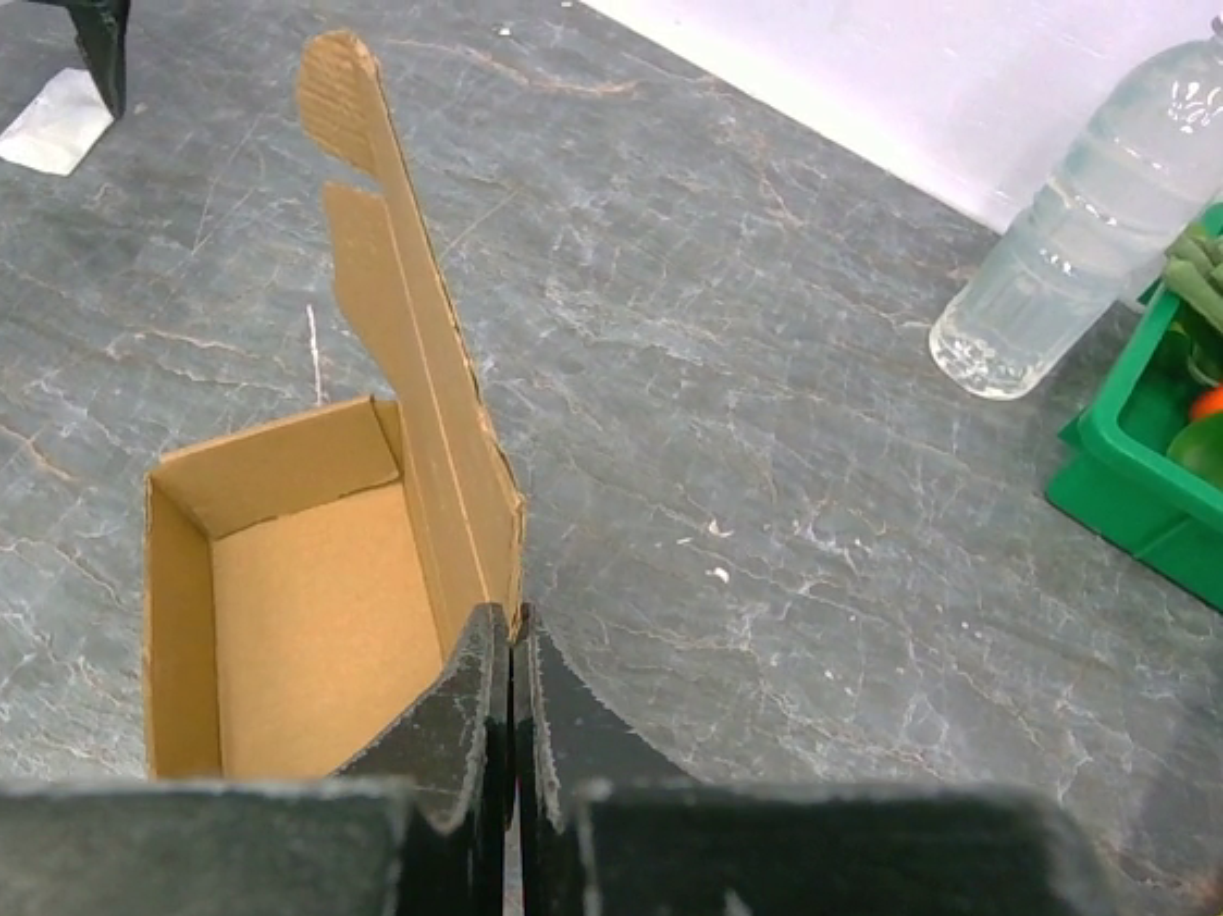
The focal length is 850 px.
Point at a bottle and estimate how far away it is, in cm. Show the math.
Position in the image: (1139, 175)
Edge pixels: (1054, 170), (1157, 254)
Size in the image = √((1157 − 1054)² + (254 − 170)²) = 133 px
Real size ≈ 6.0 cm
Distance = focal length × real size ÷ size in the image = 850 × 6.0 ÷ 133 = 38.3 cm
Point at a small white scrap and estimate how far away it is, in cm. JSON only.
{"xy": [55, 131], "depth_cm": 50.3}
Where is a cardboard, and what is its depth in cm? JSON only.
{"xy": [325, 545], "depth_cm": 36.1}
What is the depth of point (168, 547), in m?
0.331
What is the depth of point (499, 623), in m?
0.136
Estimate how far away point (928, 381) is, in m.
0.478
